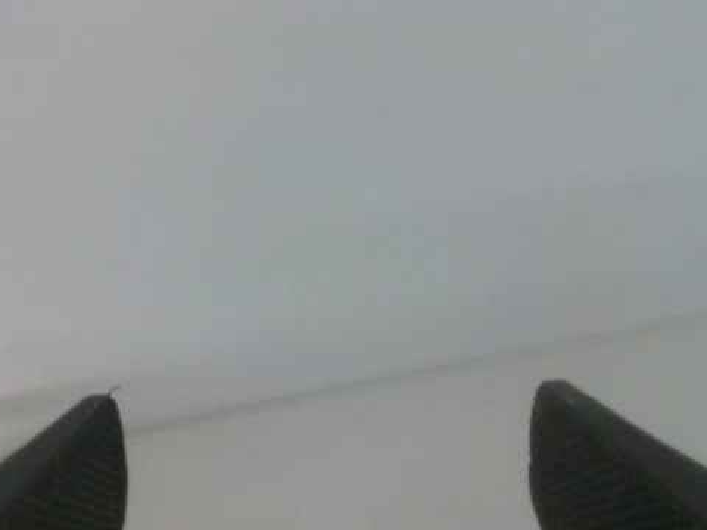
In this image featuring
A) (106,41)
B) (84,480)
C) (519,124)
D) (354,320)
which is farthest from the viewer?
(354,320)

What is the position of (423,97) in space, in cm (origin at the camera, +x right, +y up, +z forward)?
(5.1, 12.3, 49.4)

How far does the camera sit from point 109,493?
4.13 inches

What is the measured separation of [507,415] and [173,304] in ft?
1.033

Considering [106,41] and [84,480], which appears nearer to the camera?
[84,480]

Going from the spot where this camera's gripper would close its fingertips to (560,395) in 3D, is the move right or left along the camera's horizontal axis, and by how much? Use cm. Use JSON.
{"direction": "right", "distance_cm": 3.6}

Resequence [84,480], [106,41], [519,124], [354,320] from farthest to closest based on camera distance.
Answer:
1. [354,320]
2. [519,124]
3. [106,41]
4. [84,480]

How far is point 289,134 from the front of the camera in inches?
18.93

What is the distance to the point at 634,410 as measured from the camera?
2.053 ft

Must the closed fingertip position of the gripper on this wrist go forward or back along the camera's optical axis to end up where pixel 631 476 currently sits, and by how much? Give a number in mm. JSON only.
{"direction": "back", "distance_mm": 31}

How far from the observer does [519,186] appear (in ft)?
1.850

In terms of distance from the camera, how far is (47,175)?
0.440 metres

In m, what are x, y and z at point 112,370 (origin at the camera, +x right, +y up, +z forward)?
(-0.202, -0.088, 0.549)

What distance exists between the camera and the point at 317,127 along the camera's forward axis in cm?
48.5

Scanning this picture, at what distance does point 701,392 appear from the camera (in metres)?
0.646

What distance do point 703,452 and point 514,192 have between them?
27.4 centimetres

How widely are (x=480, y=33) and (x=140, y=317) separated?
13.24 inches

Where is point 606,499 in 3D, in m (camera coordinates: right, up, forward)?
(0.035, -0.033, 0.095)

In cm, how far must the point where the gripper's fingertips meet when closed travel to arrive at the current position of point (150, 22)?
37.1

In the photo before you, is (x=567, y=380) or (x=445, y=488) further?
(x=567, y=380)

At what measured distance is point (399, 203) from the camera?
54.1 cm

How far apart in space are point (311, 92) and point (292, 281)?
16.2 cm

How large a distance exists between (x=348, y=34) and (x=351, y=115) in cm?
5.8

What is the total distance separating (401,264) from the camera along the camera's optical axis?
57.6 cm

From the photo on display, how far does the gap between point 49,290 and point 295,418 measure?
24.2 centimetres

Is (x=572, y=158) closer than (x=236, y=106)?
No

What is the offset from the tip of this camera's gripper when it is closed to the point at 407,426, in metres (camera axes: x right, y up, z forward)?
(0.051, -0.115, 0.482)
